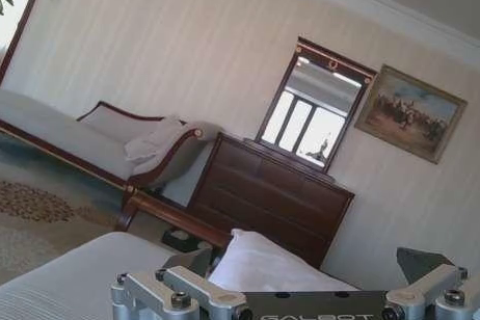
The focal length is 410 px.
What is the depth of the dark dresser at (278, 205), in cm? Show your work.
True size: about 112.5 cm
Edge pixels: (204, 169), (334, 232)
Size in pixels = sqrt((334 - 204)^2 + (232 - 169)^2) = 144 px
Distance = focal length * true size / size in pixels = 410 * 112.5 / 144 = 320.3 cm
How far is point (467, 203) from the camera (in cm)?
360.8
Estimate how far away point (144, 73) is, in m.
3.658
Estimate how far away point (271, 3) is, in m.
3.591
